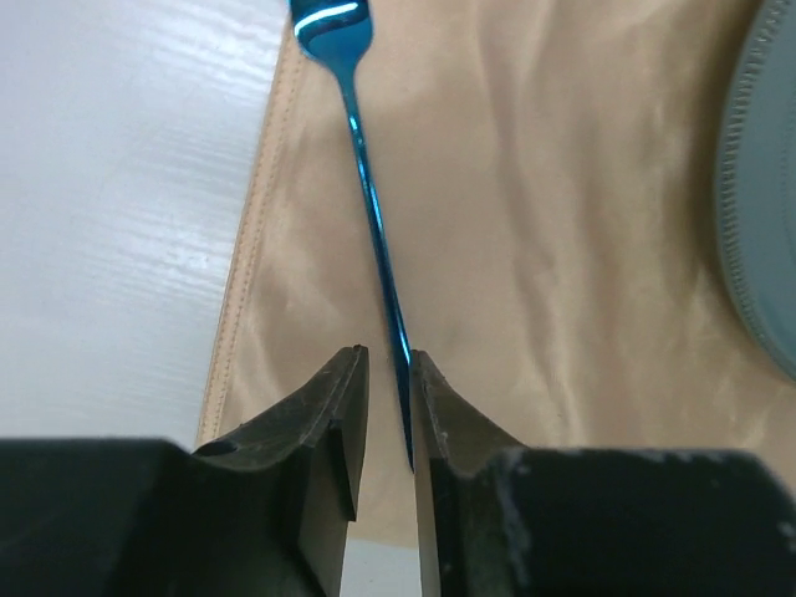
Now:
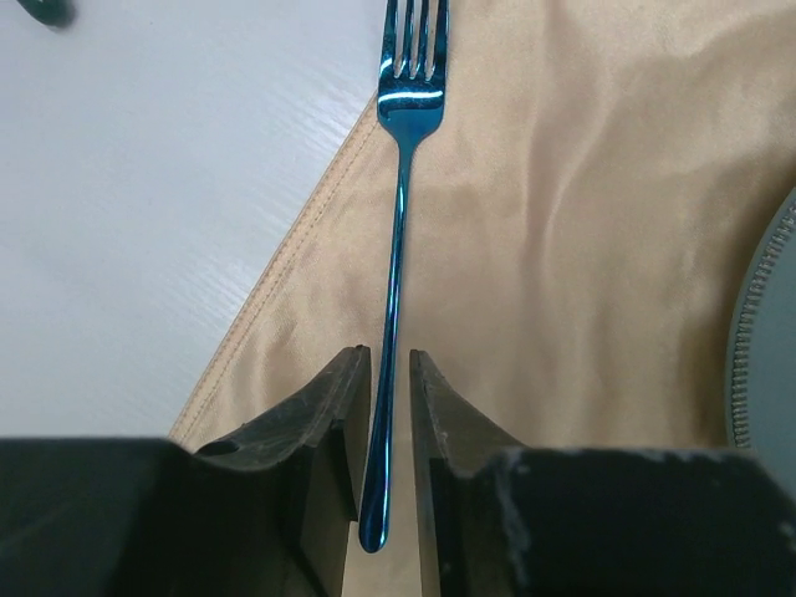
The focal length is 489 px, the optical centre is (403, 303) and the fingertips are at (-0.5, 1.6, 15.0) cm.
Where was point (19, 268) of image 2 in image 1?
out of view
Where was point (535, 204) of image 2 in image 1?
[498, 103]
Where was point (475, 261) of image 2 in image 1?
[450, 179]
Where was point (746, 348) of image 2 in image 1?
[733, 188]
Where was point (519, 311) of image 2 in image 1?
[506, 220]
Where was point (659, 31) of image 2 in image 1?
out of view
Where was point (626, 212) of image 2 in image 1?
[590, 83]
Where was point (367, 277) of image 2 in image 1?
[343, 230]
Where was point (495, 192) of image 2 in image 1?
[452, 97]
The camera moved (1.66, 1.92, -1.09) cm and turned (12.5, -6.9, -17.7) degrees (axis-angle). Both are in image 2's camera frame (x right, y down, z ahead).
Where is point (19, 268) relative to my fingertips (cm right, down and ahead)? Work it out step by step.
In image 1: out of view, so can't triangulate
Depth ≈ 19.4 cm
Right of the camera ≈ -15.5 cm
Down from the camera ≈ -1.4 cm
From the fingertips = (right, down, depth) - fingertips = (-15.5, -1.4, 19.4) - (-0.5, 1.6, 15.0) = (-15.0, -3.0, 4.4) cm
Would the fingertips close on that exact spot? no
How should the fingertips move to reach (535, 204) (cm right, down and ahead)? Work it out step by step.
In image 1: (498, 103)
Lens distortion: small
Corrected for the turn = (498, 103) rotated by (-12.5, 6.9, 17.7) degrees = (593, 258)
Disparity in x = 593 - 535 = 58 px
Pixels from centre = 593 - 403 = 190 px
Depth = (focal length × move right - pixels from centre × move ahead) / disparity = (489 × 1.66 - 190 × (-1.09)) / 58 = (811.74 - (-207.1)) / 58 = 1018.84 / 58 = 17.6 cm
Right of the camera = (x - centre x) × depth / focal length = (535 - 403) × 17.6 / 489 = 4.8 cm
Down from the camera = (y - centre y) × depth / focal length = (204 - 303) × 17.6 / 489 = -3.6 cm
From the fingertips = (right, down, depth) - fingertips = (4.8, -3.6, 17.6) - (-0.5, 1.6, 15.0) = (5.3, -5.2, 2.6) cm
Would the fingertips close on that exact spot? no
